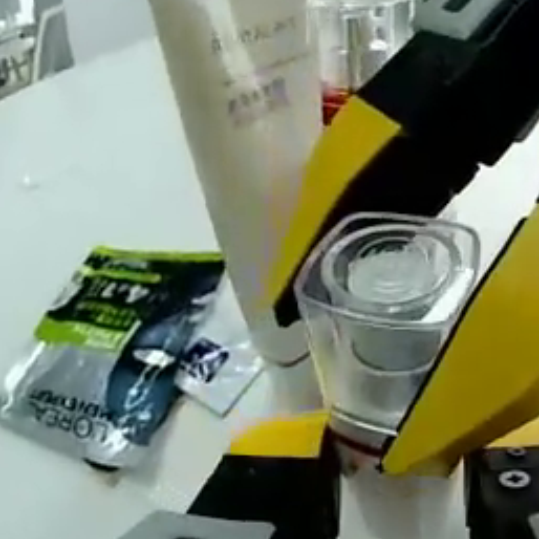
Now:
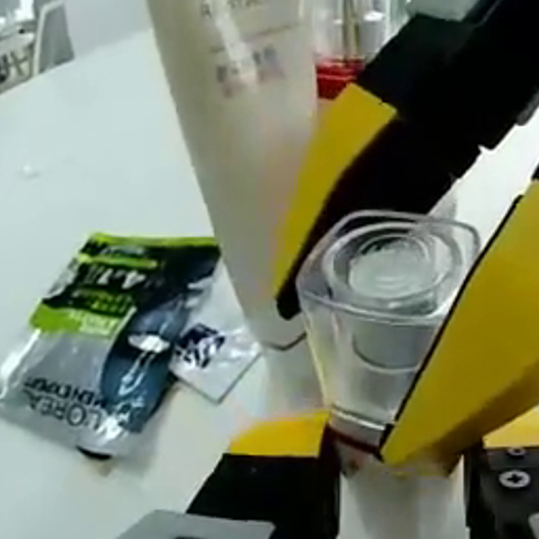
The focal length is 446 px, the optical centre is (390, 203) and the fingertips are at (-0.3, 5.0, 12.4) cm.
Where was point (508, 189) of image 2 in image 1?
[511, 211]
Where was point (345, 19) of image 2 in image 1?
[350, 49]
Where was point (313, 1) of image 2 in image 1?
[319, 30]
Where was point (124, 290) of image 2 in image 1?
[128, 304]
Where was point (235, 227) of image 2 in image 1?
[241, 248]
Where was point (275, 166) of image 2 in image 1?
[281, 191]
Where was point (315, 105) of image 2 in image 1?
[320, 132]
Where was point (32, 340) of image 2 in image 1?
[37, 352]
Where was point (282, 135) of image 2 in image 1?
[287, 161]
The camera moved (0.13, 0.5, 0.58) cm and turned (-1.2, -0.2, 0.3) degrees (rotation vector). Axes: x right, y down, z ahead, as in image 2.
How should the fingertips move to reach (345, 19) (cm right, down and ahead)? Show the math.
Same point in image 1: (350, 49)
Lens distortion: too large to triangulate
Depth by eye ≈ 14.6 cm
Right of the camera ≈ -1.6 cm
Down from the camera ≈ -6.4 cm
From the fingertips = (right, down, depth) - fingertips = (-1.6, -6.4, 14.6) - (-0.3, 5.0, 12.4) = (-1.3, -11.4, 2.2) cm
Would the fingertips close on that exact spot? no
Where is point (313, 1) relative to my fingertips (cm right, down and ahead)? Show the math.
Same point in image 1: (319, 30)
Lens distortion: too large to triangulate
Depth by eye ≈ 13.6 cm
Right of the camera ≈ -2.6 cm
Down from the camera ≈ -6.7 cm
From the fingertips = (right, down, depth) - fingertips = (-2.6, -6.7, 13.6) - (-0.3, 5.0, 12.4) = (-2.3, -11.7, 1.2) cm
Would the fingertips close on that exact spot? no
